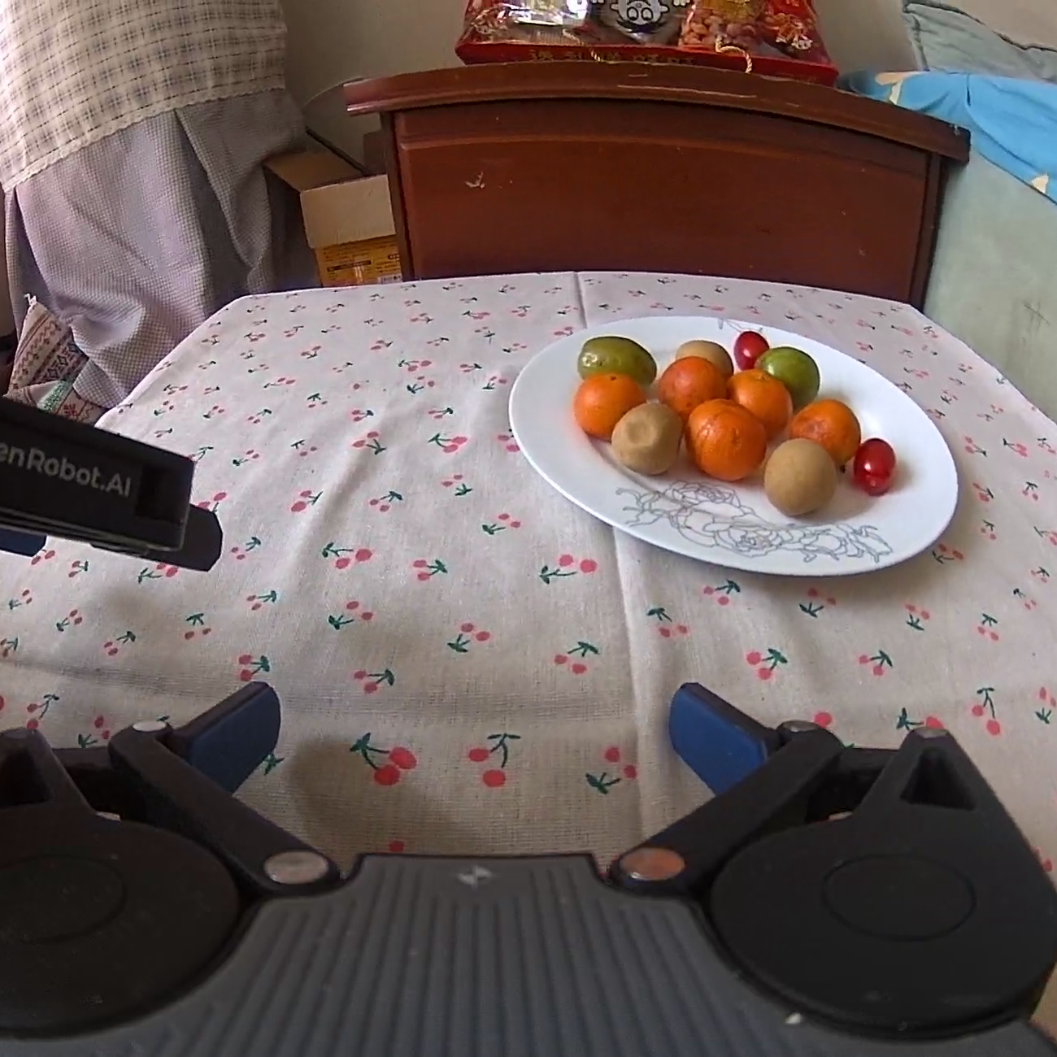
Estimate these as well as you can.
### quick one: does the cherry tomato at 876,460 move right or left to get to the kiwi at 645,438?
left

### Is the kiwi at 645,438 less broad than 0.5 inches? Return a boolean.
false

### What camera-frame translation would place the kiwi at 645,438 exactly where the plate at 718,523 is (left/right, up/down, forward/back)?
0.8 inches to the right; 1.2 inches down; 0.7 inches back

